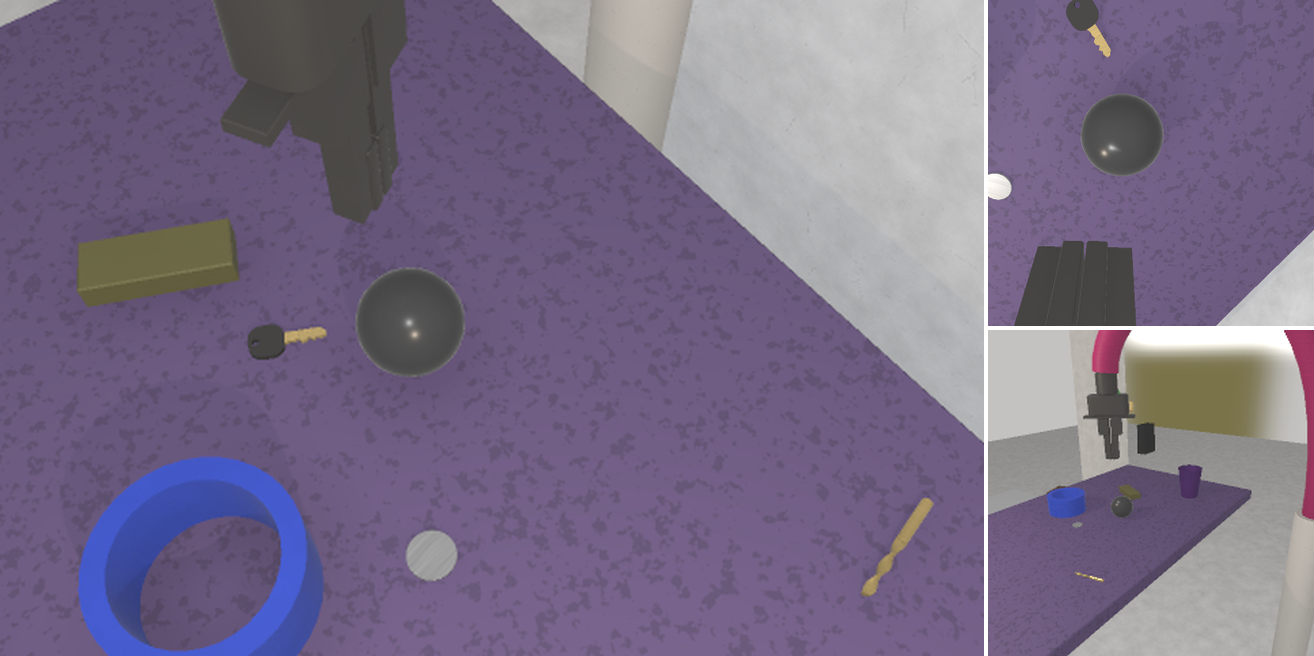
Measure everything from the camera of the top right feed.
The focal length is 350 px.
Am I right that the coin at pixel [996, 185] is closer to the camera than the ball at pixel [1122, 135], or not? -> No.
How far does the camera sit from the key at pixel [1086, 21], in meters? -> 0.227m.
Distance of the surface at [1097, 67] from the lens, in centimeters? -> 24.4cm.
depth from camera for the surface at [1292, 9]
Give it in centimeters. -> 24.4cm.
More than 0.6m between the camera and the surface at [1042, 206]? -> No.
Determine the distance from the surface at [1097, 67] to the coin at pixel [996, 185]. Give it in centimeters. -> 12.8cm.
